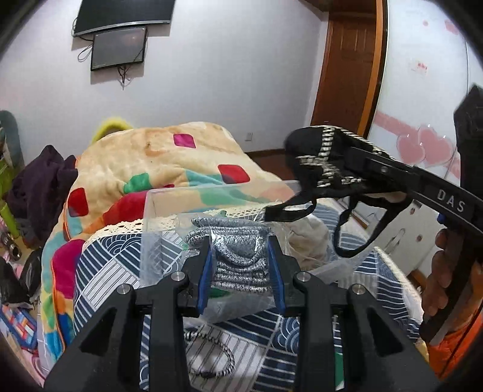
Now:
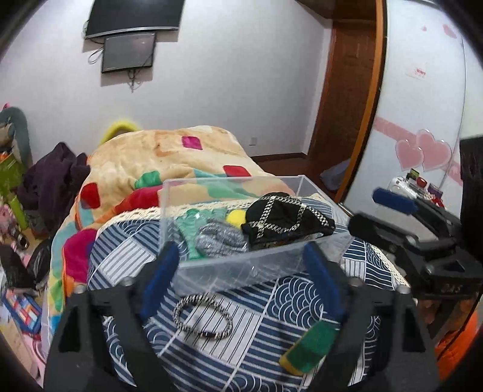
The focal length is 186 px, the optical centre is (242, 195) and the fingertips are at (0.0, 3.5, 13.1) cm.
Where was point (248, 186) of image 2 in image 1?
[247, 188]
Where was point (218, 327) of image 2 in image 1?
[218, 365]
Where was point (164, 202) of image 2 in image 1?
[145, 219]
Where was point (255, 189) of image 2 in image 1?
[254, 191]
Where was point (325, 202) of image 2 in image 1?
[332, 207]
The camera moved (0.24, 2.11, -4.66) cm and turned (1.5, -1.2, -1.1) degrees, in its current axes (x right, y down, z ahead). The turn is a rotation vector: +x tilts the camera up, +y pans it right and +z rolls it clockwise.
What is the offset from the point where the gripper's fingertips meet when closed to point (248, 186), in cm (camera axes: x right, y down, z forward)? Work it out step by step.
Match in image 1: (247, 188)
Lens distortion: small
Without the rotation = (247, 188) rotated by (-1.5, 1.2, 1.1) degrees = (251, 193)
Shift in y = 193 − 186 = 7 px, too small to triangulate
Depth ≈ 32.6 cm
Right of the camera ≈ 1.2 cm
Down from the camera ≈ -1.5 cm
Offset = (right, down, depth) − fingertips = (1.2, -1.5, 32.6) − (0.0, 3.5, 13.1) = (1.2, -5.0, 19.5) cm
Is that point where the fingertips would close? no
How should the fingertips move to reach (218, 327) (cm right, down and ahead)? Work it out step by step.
Match in image 1: (218, 365)
Lens distortion: too large to triangulate
Depth ≈ 16.6 cm
Right of the camera ≈ -2.6 cm
Down from the camera ≈ 14.6 cm
Offset = (right, down, depth) − fingertips = (-2.6, 14.6, 16.6) − (0.0, 3.5, 13.1) = (-2.6, 11.1, 3.5) cm
Is that point where the fingertips would close? no
